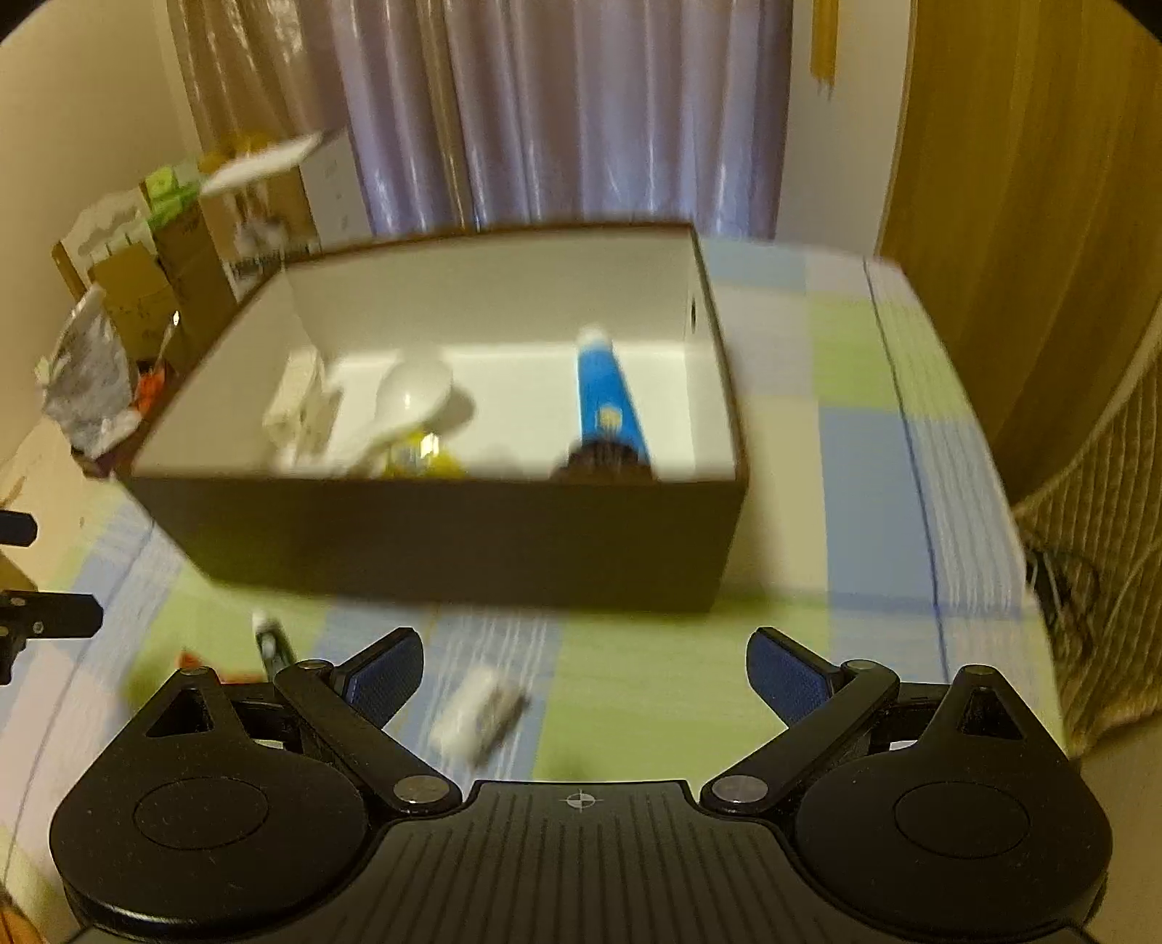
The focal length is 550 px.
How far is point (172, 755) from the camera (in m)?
0.051
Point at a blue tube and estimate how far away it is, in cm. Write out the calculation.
Location: (607, 407)
Endpoints: (580, 407), (628, 392)
Span in pixels = √((628 − 580)² + (407 − 392)²) = 50 px
Real span ≈ 3.5 cm
Distance from the camera = focal length × real span ÷ span in pixels = 550 × 3.5 ÷ 50 = 38.5 cm
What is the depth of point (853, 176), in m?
0.601
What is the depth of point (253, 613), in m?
0.306
